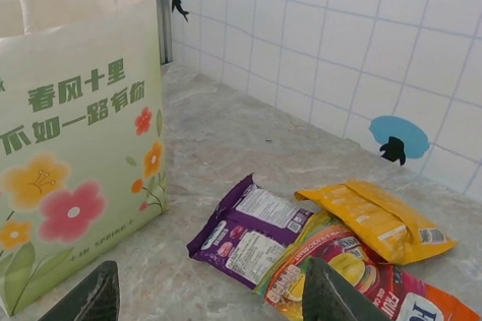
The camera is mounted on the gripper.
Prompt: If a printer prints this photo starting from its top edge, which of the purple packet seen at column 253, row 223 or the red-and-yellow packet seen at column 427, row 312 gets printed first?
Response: the purple packet

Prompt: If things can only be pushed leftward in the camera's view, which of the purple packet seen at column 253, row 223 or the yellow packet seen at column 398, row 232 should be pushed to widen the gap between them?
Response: the purple packet

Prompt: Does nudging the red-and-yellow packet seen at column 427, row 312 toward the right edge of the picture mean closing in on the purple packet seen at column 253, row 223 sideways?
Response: no

